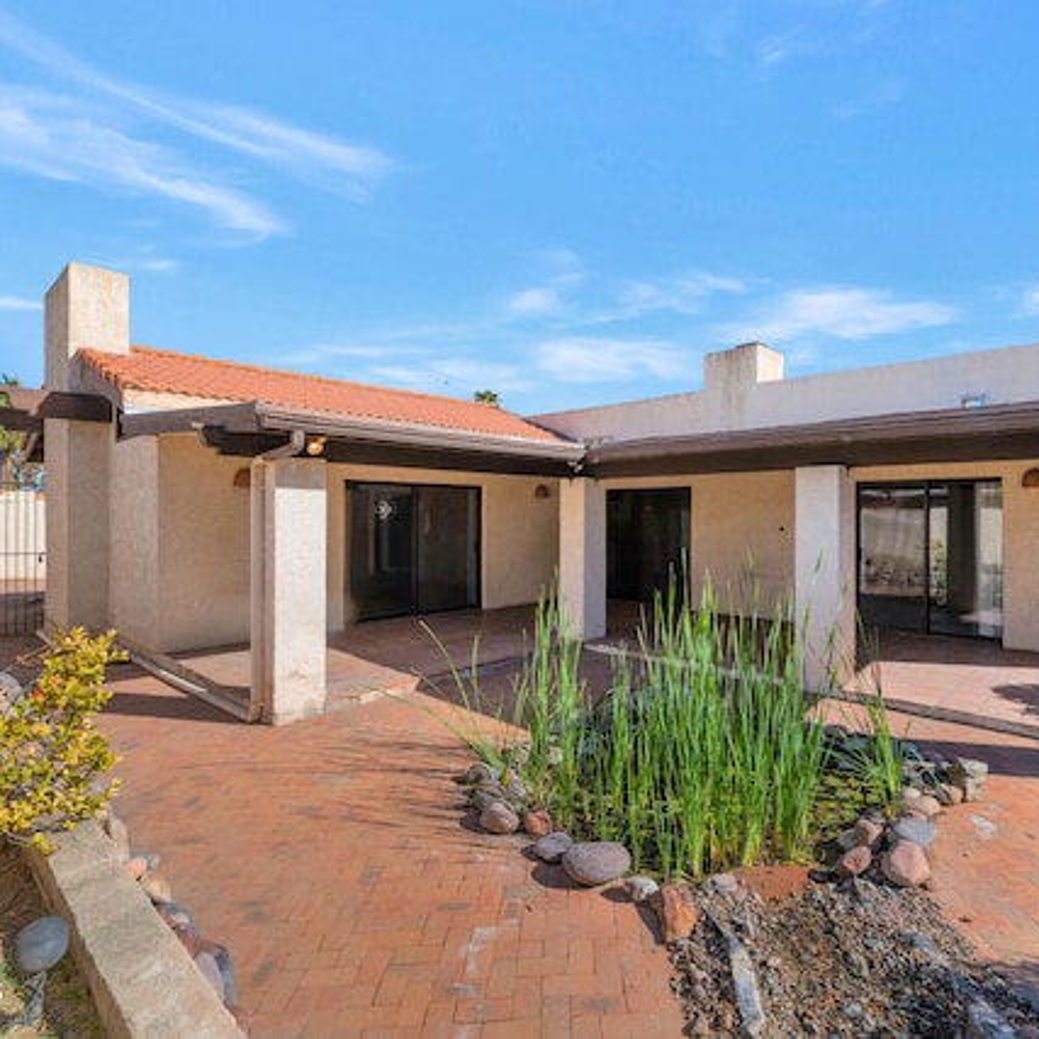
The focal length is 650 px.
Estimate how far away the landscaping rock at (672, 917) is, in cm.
336.3
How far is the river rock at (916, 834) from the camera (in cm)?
429.7
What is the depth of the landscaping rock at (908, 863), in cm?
383.2
